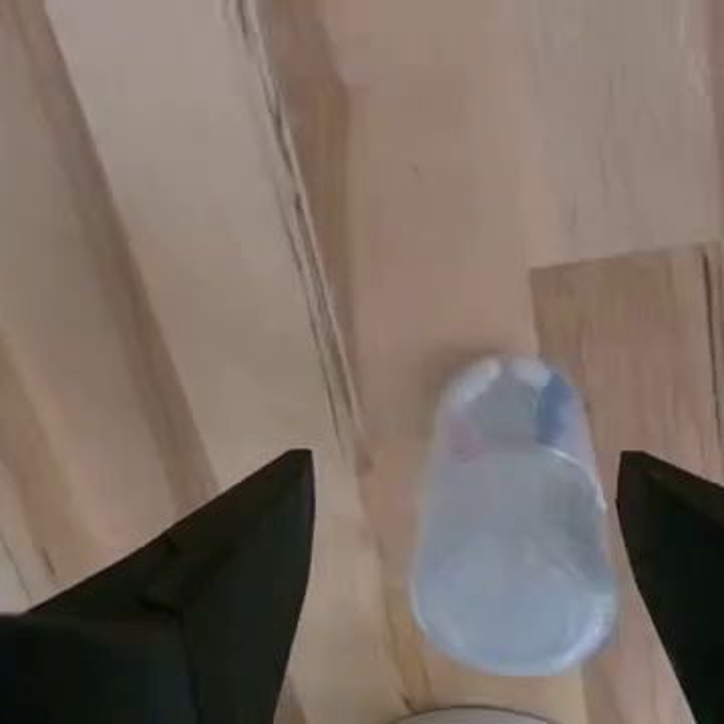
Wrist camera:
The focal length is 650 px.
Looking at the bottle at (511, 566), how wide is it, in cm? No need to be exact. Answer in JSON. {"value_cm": 3}
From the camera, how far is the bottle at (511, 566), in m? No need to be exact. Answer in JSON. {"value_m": 0.10}
